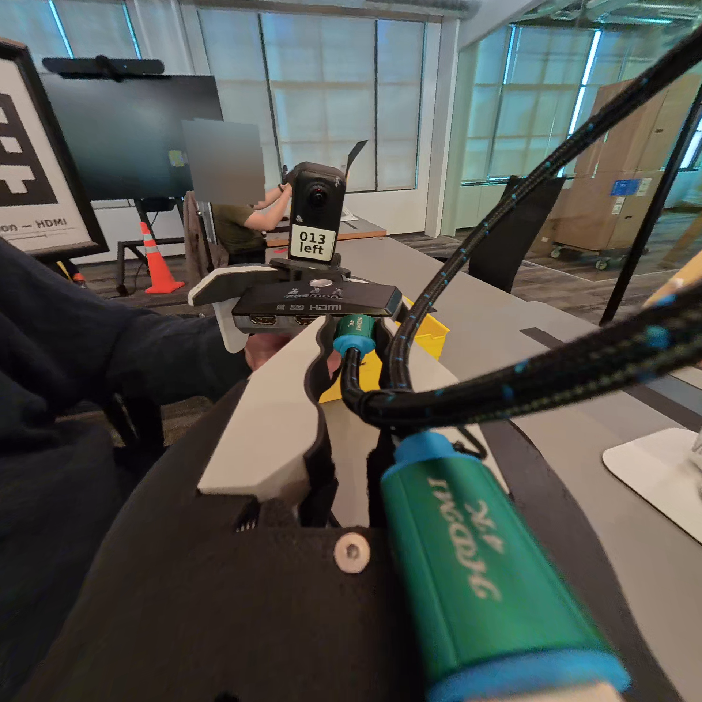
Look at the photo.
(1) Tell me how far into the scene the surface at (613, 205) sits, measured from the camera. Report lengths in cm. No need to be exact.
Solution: 291 centimeters.
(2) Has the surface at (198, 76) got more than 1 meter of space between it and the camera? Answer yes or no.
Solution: Yes.
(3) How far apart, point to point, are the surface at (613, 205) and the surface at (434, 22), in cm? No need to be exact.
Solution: 363 centimeters.
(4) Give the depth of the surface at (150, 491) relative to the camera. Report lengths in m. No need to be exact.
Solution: 0.06 meters.
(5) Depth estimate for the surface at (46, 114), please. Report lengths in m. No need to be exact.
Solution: 0.49 meters.
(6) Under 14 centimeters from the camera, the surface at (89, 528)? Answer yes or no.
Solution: No.
